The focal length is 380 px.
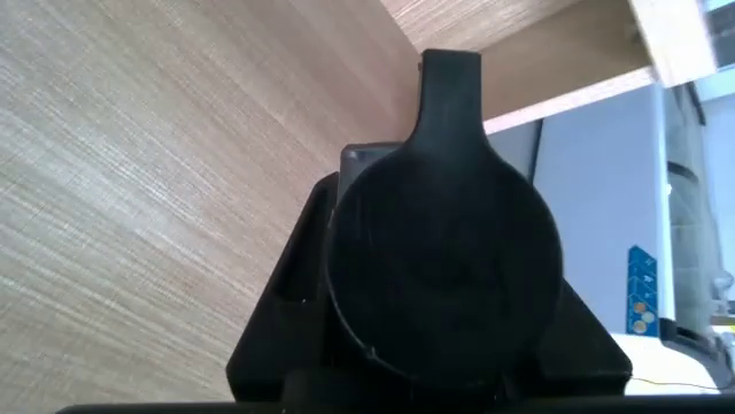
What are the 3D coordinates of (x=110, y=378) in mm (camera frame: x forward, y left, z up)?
(224, 155, -106)

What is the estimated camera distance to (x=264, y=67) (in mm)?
324

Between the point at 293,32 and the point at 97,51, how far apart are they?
16.1cm

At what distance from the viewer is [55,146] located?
22.3 centimetres

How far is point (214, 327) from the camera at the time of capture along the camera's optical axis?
0.270 metres

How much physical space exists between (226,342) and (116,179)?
13.5 cm

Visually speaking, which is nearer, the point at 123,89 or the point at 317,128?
the point at 123,89

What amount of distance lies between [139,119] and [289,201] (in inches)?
5.05

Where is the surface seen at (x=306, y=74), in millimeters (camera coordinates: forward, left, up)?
(353, 57, 121)

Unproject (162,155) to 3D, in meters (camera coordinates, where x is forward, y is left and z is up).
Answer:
(0.263, 0.144, 0.033)

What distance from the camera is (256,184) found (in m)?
0.310

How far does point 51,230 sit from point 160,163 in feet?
0.243

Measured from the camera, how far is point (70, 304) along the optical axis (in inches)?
8.56

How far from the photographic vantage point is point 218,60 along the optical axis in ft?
0.975

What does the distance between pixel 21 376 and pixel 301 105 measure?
26.7 centimetres

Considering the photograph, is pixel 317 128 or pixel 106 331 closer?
pixel 106 331

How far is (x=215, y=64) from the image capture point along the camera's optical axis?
295mm

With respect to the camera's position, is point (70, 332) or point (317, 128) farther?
point (317, 128)

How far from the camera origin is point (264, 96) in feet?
1.058

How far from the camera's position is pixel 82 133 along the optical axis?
9.17 inches

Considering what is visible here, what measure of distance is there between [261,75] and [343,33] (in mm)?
115
